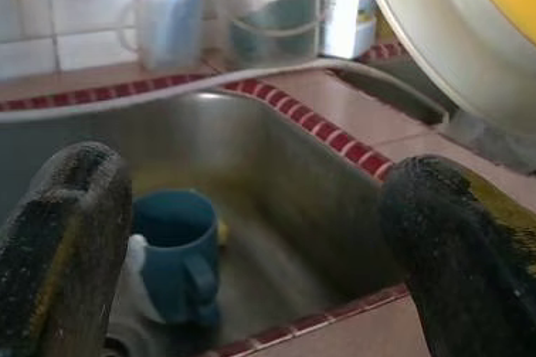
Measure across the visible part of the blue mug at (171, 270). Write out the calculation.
Physical size: about 10.9 cm
Endpoints: (170, 190), (172, 323)
Apparent size = sqrt((172 - 170)^2 + (323 - 190)^2) = 133 px
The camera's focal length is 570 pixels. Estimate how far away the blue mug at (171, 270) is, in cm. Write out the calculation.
Depth = focal length * physical size / apparent size = 570 * 10.9 / 133 = 46.7 cm
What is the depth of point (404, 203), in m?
0.095
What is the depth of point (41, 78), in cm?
56.6
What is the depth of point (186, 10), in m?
0.554
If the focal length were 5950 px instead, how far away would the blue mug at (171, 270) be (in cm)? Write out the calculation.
Depth = focal length * physical size / apparent size = 5950 * 10.9 / 133 = 487.6 cm
